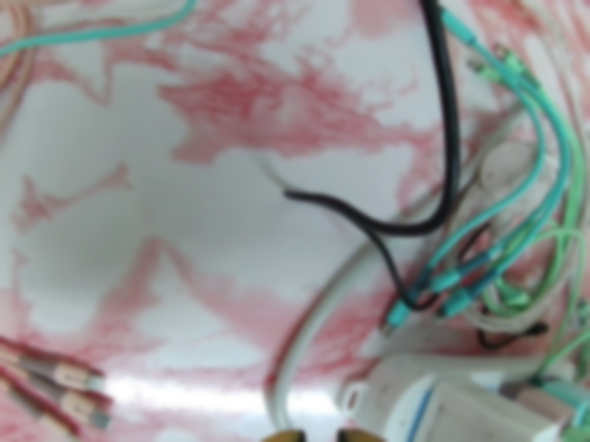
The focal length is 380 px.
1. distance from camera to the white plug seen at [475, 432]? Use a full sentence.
From where the picture was taken, the white plug seen at [475, 432] is about 131 mm away.
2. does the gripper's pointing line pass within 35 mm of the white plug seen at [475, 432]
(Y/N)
N
